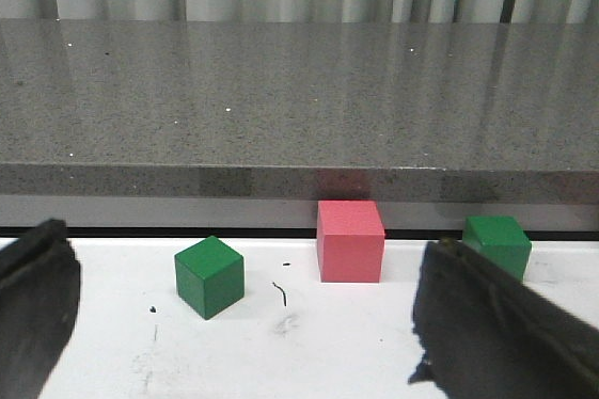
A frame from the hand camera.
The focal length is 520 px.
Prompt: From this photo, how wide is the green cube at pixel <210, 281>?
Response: 74 mm

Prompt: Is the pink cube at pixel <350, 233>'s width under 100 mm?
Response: Yep

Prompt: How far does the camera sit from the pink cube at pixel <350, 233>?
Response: 508 mm

